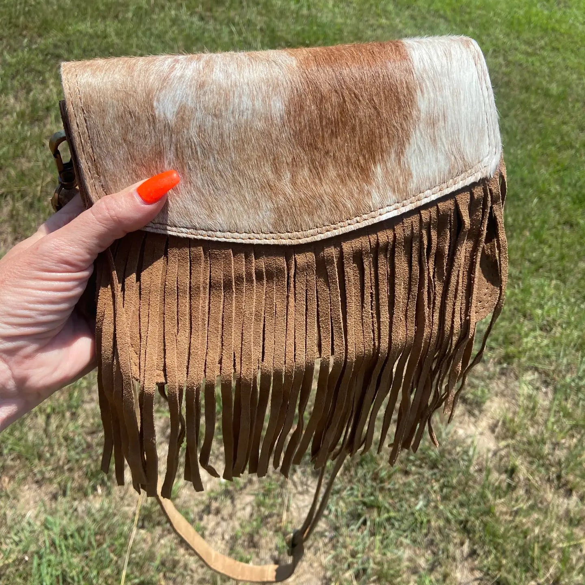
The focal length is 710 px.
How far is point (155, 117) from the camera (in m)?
0.333
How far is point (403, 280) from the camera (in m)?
0.376
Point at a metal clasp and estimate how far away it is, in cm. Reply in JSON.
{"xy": [61, 170], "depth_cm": 36.5}
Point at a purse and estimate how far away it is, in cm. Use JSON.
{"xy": [289, 254], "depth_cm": 36.0}
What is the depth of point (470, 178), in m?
0.363
